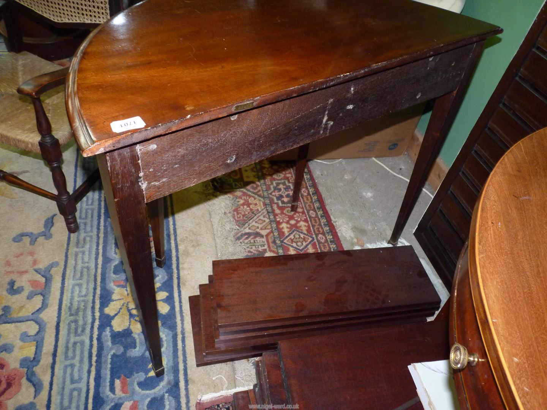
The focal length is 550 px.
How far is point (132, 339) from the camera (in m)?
1.828
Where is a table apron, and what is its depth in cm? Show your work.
Position in the image: (290, 123)
Endpoints: (139, 175), (470, 52)
Apparent size = √((470 - 139)² + (175 - 52)²) = 353 px
True size ≈ 87.2 cm
Distance = focal length · true size / apparent size = 550 · 87.2 / 353 = 135.9 cm
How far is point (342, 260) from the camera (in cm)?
188.2
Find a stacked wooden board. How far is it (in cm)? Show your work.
Position in the image: (305, 298)
Endpoints: (191, 318), (427, 276)
Apparent size = √((427 - 191)² + (318 - 276)²) = 240 px
True size ≈ 77.7 cm
Distance = focal length · true size / apparent size = 550 · 77.7 / 240 = 178.1 cm
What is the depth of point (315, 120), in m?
1.420
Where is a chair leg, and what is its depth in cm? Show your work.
Position in the image: (55, 166)
Endpoints: (35, 98), (74, 232)
Apparent size = √((74 - 35)² + (232 - 98)²) = 140 px
True size ≈ 47.0 cm
Distance = focal length · true size / apparent size = 550 · 47.0 / 140 = 184.6 cm
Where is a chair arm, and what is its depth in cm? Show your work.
Position in the image: (43, 83)
Endpoints: (19, 93), (68, 73)
Apparent size = √((68 - 19)² + (93 - 73)²) = 53 px
True size ≈ 15.4 cm
Distance = focal length · true size / apparent size = 550 · 15.4 / 53 = 159.8 cm
